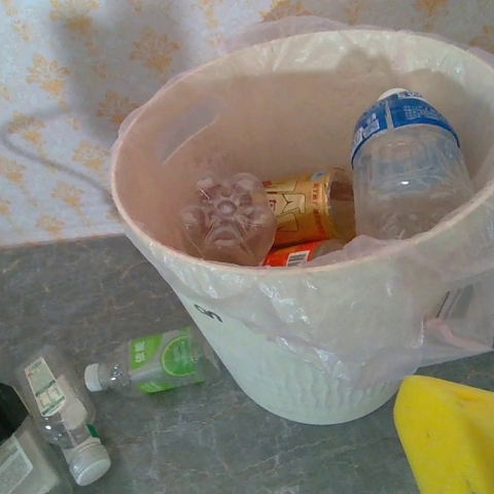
1. Which ways, and how much each, should the gripper shift so its fingertips land on the blue label @ x=404, y=113? (in centimeters)
right 14.2, up 3.4, forward 21.2
2. So is the green-labelled bottle @ x=153, y=360 left of the fingers, or right of them?
left
3. Sideways, where's the white bin @ x=313, y=341 compared to the fingertips? (in centimeters)
right 6.0
